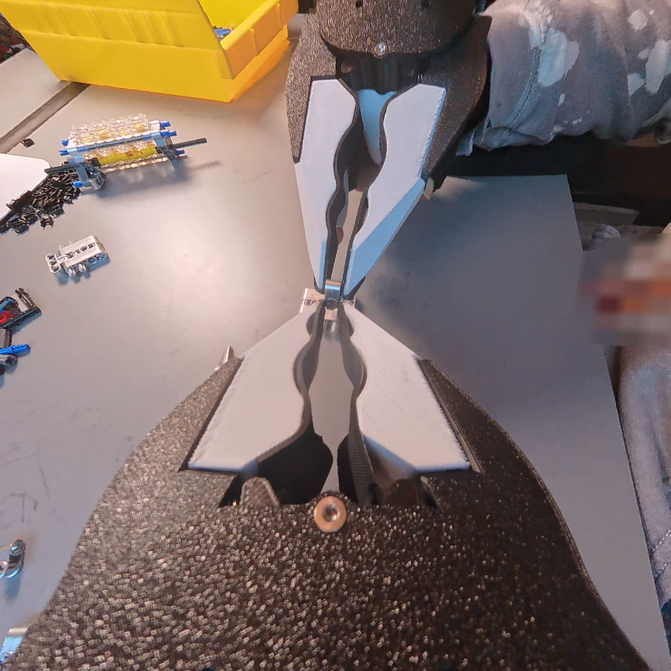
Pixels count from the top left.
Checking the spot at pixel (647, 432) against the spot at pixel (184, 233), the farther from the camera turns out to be the spot at pixel (184, 233).
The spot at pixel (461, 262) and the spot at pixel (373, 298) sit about 79 mm from each other.
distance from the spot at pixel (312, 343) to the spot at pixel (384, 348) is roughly 27 mm
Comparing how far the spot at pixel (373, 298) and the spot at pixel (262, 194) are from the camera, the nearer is the spot at pixel (373, 298).
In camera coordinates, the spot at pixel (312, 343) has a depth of 105 mm.
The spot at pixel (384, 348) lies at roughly 102 mm from the camera.
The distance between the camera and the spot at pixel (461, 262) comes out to 224 mm.
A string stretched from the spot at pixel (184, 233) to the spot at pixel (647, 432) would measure 353 mm.
